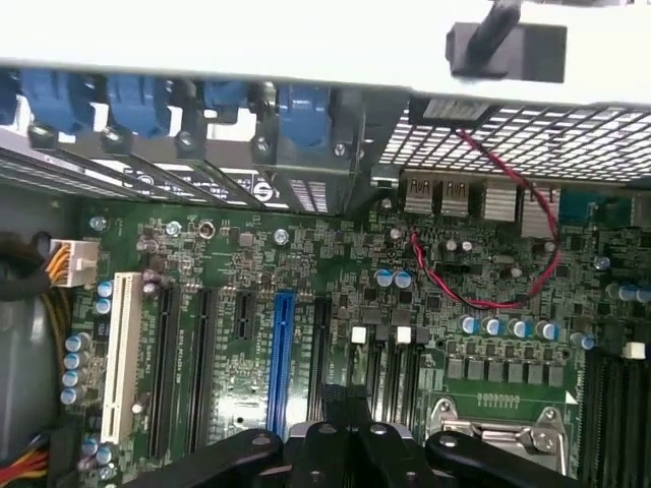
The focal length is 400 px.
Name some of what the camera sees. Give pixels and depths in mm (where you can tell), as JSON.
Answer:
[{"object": "motherboard", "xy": [487, 269], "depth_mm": 212}, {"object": "red wire", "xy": [550, 221]}]

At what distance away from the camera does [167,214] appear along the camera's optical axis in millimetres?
216

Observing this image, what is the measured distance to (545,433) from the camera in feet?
0.671

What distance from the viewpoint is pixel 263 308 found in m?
0.214

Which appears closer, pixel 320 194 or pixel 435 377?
pixel 320 194

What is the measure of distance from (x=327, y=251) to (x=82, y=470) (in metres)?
0.168

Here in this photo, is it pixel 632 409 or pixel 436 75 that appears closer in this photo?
pixel 436 75

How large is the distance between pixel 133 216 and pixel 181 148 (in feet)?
0.415

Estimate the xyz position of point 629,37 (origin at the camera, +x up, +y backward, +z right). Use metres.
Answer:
(0.034, -0.064, 0.049)

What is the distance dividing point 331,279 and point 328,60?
15.6cm

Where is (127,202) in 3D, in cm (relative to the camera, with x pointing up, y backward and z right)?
(2.5, -21.6, -10.7)

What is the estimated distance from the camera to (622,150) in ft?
0.432

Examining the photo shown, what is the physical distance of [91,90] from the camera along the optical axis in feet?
0.328

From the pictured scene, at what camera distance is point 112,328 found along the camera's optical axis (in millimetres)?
201

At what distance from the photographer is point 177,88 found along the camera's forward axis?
0.101 m

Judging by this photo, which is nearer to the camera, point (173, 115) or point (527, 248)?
point (173, 115)

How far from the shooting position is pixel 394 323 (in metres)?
0.206

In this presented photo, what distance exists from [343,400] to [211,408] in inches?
4.58
